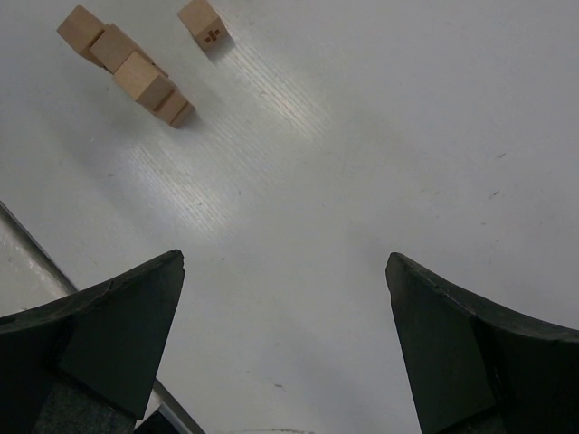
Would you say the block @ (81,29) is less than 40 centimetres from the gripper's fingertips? Yes
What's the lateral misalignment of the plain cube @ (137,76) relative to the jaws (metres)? Left by 0.124 metres
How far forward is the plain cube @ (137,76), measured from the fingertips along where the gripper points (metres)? About 0.184 metres
